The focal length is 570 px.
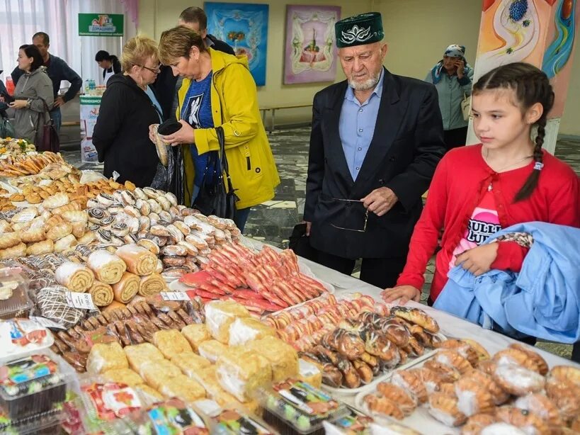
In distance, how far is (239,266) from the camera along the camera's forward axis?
2.38 metres

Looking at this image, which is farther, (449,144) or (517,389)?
(449,144)

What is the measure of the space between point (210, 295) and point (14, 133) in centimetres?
625

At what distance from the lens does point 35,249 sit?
8.38 feet

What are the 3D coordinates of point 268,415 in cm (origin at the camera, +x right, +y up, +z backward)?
(-5, -46, -133)

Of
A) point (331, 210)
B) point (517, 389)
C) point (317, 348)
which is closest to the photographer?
point (517, 389)

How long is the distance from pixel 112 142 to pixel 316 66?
10.4 meters

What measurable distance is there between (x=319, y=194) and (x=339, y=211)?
24cm

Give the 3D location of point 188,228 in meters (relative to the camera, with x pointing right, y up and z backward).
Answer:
(-0.49, -0.05, -2.69)

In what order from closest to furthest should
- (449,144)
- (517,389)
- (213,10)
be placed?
(517,389) → (449,144) → (213,10)

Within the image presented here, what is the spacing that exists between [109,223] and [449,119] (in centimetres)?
503

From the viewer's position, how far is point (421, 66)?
14000mm

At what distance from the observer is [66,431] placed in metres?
1.30

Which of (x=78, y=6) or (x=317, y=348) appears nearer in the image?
(x=317, y=348)

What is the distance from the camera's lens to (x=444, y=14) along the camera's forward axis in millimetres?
13219

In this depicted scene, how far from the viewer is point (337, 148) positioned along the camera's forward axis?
9.30 ft

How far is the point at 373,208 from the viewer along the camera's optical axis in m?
2.63

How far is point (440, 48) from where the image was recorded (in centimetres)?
1347

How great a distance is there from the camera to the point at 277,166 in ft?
30.4

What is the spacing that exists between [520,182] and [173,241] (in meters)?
1.49

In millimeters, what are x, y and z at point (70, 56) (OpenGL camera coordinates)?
(-3696, 2712, -9531)

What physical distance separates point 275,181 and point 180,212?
1.02 m

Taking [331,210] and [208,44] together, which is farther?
[208,44]
